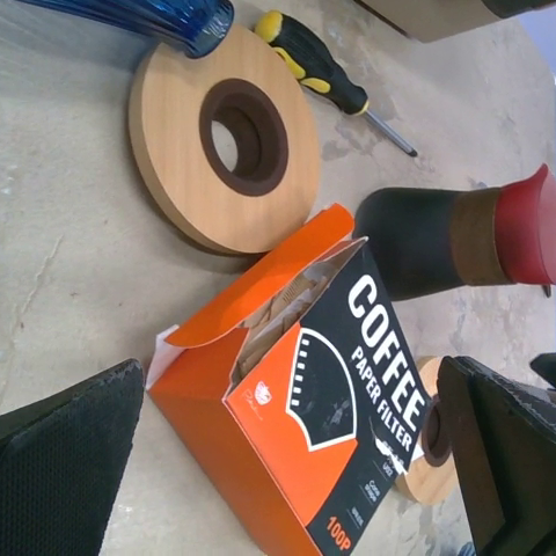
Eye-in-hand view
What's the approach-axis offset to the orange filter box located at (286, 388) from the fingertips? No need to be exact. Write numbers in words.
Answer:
thirty-eight millimetres
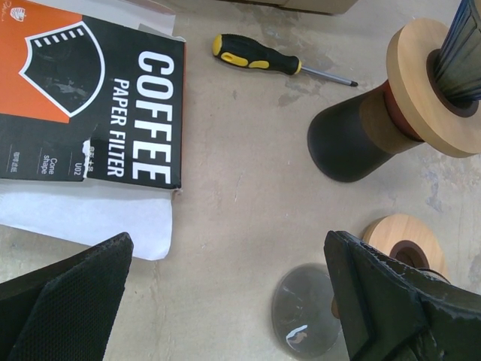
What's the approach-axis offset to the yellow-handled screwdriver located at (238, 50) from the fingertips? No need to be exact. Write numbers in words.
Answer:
two hundred thirty-six millimetres
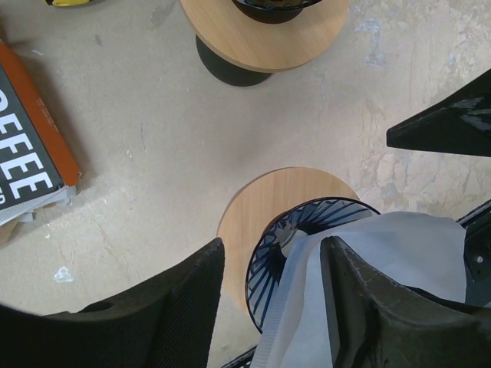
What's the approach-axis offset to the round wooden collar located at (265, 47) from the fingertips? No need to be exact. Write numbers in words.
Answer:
one hundred thirty-six millimetres
